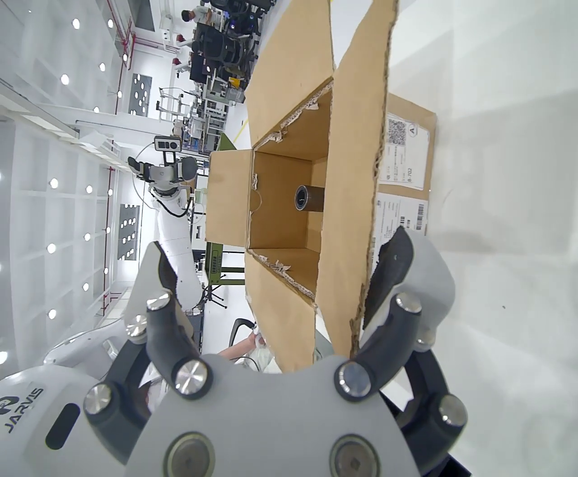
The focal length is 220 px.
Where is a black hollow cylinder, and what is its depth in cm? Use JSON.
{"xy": [309, 198], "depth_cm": 41.5}
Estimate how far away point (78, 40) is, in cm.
413.4
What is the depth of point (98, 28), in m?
4.66
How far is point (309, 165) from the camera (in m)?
0.53
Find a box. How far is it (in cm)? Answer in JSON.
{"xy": [318, 121], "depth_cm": 30.0}
